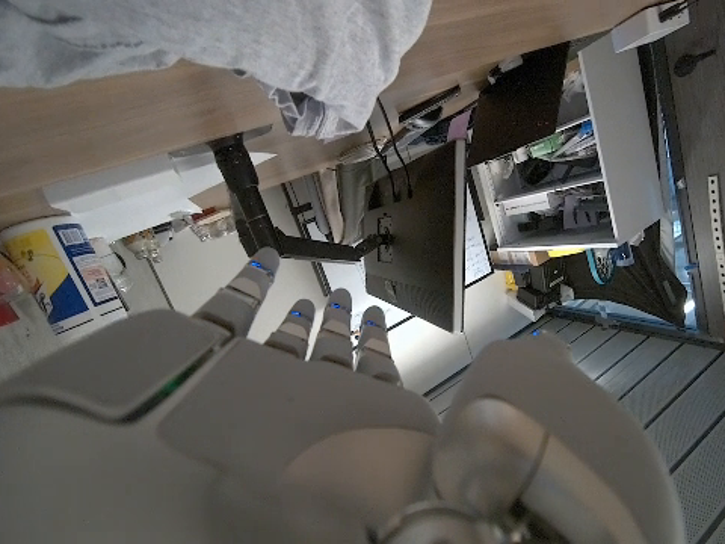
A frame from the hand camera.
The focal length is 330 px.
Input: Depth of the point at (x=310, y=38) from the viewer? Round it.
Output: About 0.19 m.
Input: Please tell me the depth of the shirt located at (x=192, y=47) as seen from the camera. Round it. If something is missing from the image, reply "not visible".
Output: About 0.17 m.
